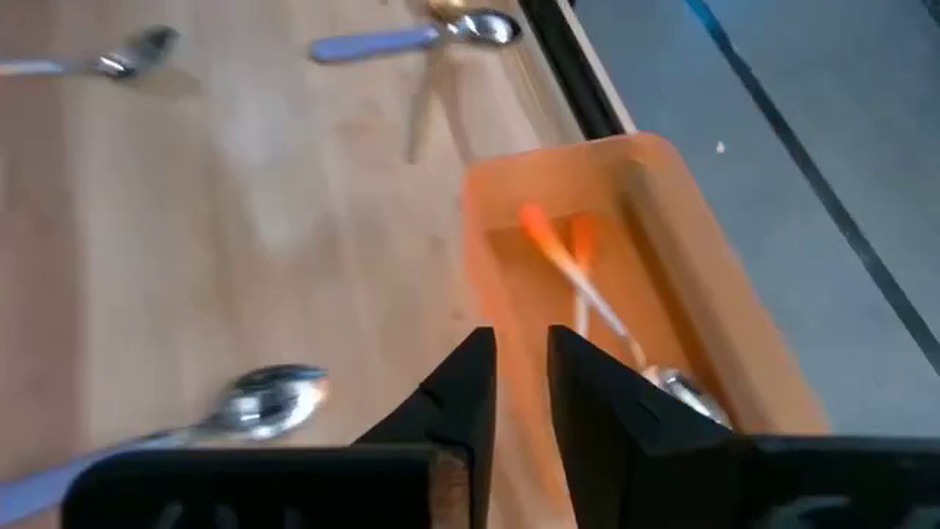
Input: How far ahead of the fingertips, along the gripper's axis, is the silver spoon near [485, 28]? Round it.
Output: 32 cm
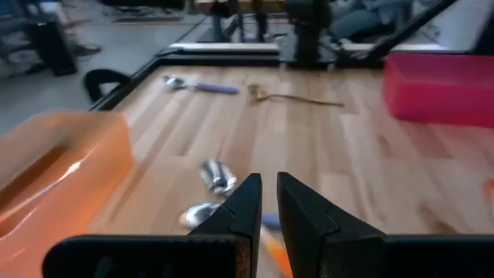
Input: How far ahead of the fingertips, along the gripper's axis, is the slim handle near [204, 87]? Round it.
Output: 42 cm
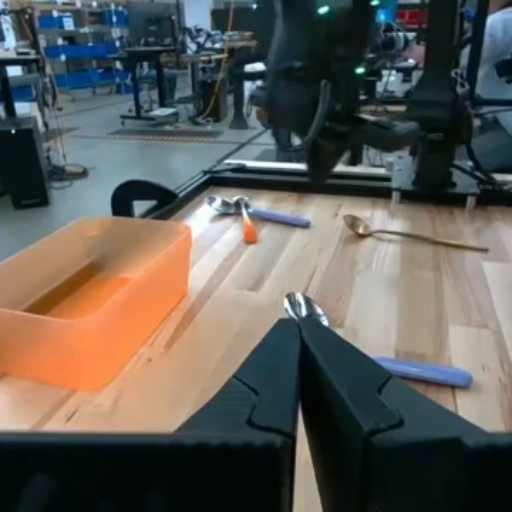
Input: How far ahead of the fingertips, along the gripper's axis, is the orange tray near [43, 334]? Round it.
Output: 18 cm
